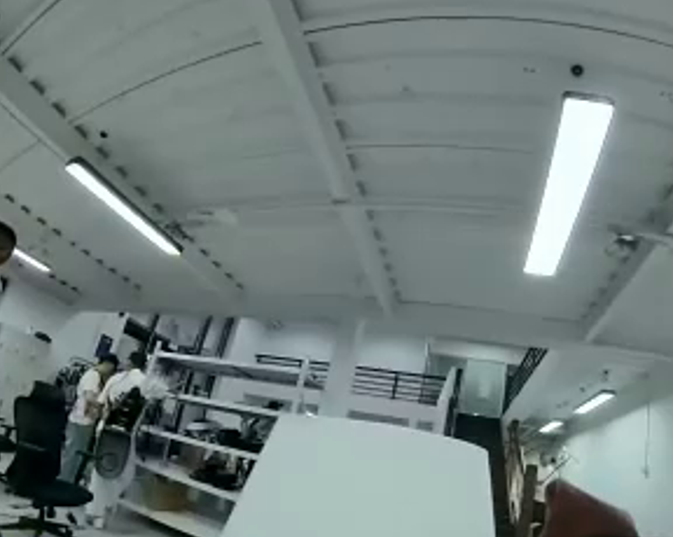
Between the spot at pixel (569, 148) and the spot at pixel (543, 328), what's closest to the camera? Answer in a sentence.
Between the spot at pixel (543, 328) and the spot at pixel (569, 148), the nearer to the camera turns out to be the spot at pixel (569, 148).
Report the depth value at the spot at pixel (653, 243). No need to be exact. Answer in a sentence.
Relative to the camera, the spot at pixel (653, 243) sits at a depth of 1.8m.
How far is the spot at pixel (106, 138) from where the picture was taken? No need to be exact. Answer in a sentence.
From where the picture was taken, the spot at pixel (106, 138) is about 2.6m away.
